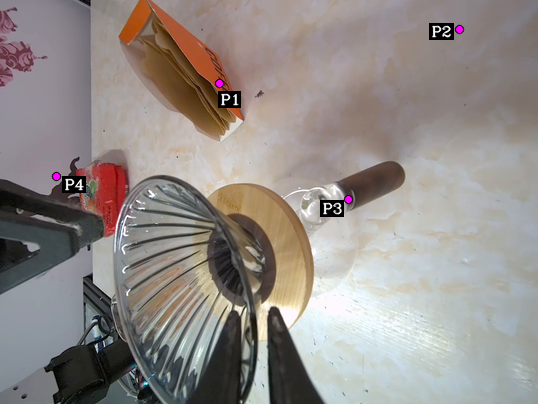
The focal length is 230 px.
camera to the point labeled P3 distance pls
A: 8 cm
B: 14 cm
B
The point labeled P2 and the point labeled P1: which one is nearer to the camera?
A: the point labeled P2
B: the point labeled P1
A
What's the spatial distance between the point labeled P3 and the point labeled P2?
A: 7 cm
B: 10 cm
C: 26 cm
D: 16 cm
D
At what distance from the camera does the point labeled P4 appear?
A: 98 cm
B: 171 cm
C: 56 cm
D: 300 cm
C
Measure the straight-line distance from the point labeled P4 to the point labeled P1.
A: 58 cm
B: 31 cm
A
